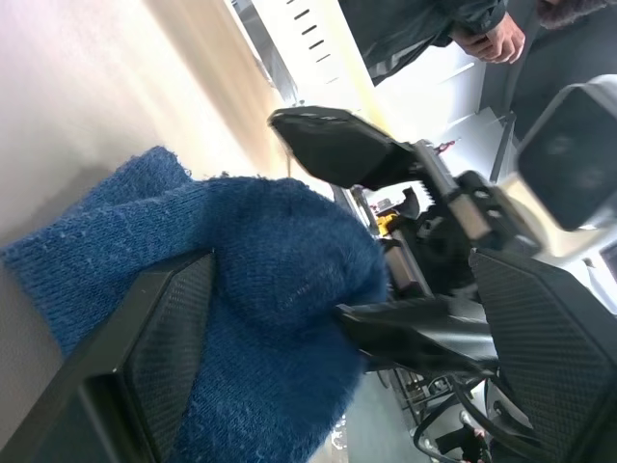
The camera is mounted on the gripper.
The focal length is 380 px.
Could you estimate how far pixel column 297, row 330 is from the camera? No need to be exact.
11 cm
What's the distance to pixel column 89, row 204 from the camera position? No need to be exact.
9 cm
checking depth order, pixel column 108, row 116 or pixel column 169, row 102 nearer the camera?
pixel column 108, row 116
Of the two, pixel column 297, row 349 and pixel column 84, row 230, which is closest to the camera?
pixel column 84, row 230
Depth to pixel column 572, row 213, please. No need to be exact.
13 cm
